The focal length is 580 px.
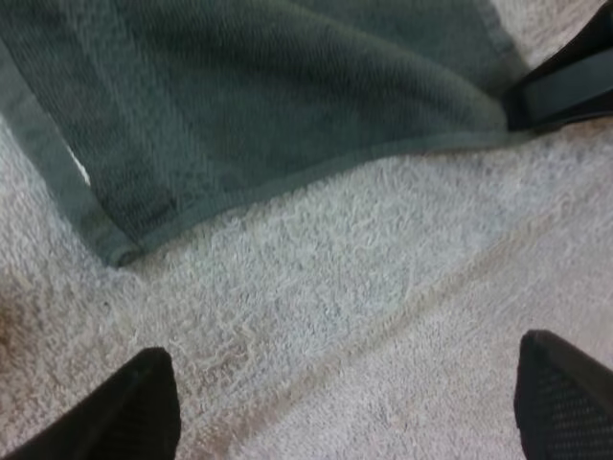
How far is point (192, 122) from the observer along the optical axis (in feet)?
0.84

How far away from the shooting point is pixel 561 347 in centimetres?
8.8

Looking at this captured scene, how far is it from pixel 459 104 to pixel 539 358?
22.8 centimetres

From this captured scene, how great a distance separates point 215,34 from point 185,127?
47 millimetres

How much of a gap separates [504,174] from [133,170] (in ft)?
0.59

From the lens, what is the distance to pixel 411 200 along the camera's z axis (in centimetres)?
28.3

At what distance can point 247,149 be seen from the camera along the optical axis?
0.26 meters

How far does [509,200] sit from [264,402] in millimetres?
157

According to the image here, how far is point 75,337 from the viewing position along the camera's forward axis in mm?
231

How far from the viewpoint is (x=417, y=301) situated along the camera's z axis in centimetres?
27.6

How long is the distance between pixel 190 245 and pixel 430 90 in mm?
143

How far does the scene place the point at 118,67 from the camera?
252 mm

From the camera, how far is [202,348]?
0.803 feet

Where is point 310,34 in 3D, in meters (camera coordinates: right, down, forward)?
(-0.004, -0.099, 0.280)

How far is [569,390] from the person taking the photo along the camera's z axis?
8.1cm

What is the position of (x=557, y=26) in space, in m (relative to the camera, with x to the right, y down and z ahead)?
(0.131, -0.118, 0.323)

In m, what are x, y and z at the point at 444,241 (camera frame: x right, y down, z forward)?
(0.061, 0.000, 0.285)

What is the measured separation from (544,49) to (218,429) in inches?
10.08
